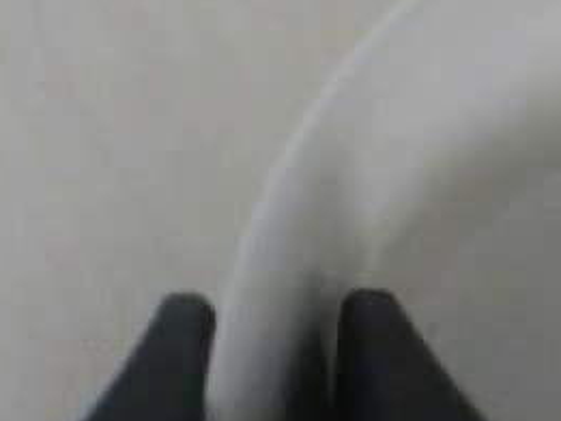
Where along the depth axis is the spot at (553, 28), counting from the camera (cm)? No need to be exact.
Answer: approx. 13 cm
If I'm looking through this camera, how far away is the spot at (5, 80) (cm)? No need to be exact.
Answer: approx. 16 cm
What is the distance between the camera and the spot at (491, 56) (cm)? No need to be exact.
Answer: approx. 13 cm
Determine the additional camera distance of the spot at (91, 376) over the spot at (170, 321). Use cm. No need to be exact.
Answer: approx. 4 cm
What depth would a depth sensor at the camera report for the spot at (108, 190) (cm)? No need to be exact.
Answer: approx. 15 cm
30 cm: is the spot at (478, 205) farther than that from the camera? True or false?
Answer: false
